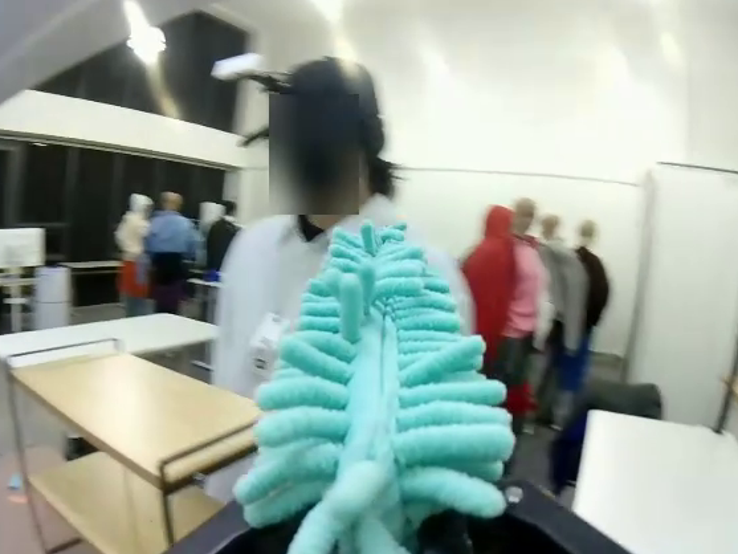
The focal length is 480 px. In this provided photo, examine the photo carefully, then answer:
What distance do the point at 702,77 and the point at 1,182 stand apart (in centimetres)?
898.6

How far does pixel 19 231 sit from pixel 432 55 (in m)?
5.418

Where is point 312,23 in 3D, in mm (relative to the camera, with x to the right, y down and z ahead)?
(-816, -3712, 6262)

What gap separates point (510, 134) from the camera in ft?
17.920

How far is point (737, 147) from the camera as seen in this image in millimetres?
4488

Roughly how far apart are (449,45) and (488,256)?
4.396 meters

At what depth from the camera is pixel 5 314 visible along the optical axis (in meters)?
4.048

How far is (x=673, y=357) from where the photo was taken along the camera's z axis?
3.057m

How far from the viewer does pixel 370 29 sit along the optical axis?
5.958 metres

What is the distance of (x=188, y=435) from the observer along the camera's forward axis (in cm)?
44.1

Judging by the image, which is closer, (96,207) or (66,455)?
(66,455)

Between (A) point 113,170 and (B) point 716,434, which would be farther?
(A) point 113,170

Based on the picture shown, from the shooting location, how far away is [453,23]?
5537 millimetres

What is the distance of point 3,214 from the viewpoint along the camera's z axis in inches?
193.45

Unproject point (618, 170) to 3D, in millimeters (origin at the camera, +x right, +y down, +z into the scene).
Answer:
(2952, -1294, 5048)

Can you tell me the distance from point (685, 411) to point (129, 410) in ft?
12.569

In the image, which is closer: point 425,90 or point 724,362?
point 724,362
